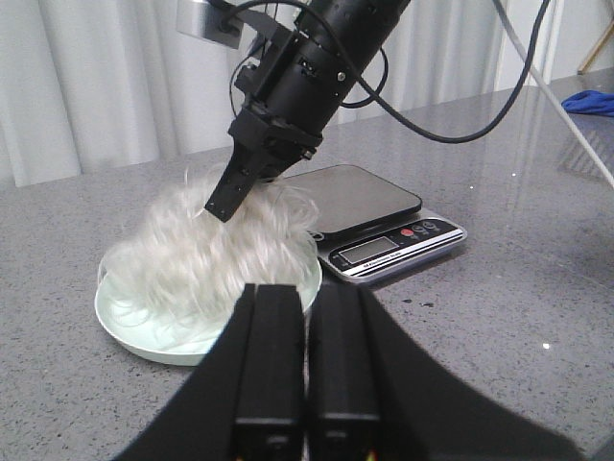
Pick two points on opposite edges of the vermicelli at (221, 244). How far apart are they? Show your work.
Actual span ≈ 17.8 cm
Edges: (118, 293), (312, 202)
Span in the image = √((312 - 118)² + (293 - 202)²) = 214 px
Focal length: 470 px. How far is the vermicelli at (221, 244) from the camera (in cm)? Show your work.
Distance = focal length × actual span / span in the image = 470 × 17.8 / 214 = 39.1 cm
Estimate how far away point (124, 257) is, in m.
0.39
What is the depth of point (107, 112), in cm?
68.3
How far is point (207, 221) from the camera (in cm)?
36.8
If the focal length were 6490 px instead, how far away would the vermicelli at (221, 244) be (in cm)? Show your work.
Distance = focal length × actual span / span in the image = 6490 × 17.8 / 214 = 539.8 cm
